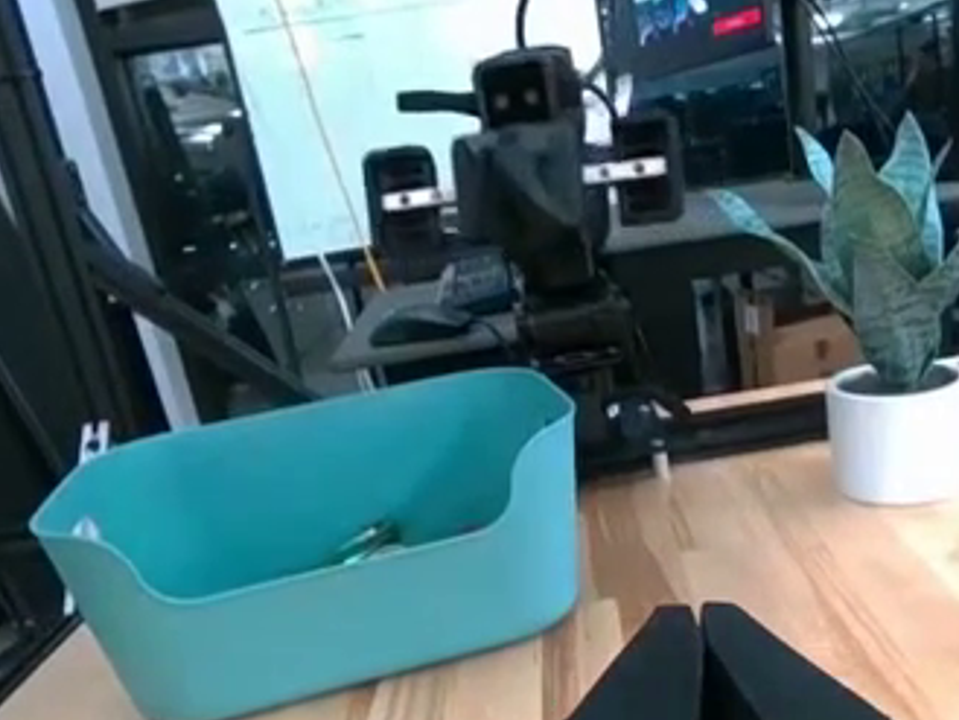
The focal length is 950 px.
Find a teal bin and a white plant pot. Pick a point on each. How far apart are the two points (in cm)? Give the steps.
Teal bin: pixel (199, 526), depth ≈ 59.1 cm
White plant pot: pixel (899, 432), depth ≈ 60.2 cm
Gap in the image plane ≈ 44.7 cm
Depth gap = 60.2 - 59.1 = 1.1 cm
Total distance = sqrt(gap in the image plane^2 + depth gap^2) = sqrt(44.7^2 + 1.1^2) = 44.7 cm
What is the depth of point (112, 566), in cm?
44.1
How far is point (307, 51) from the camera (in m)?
2.843
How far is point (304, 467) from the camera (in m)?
0.607
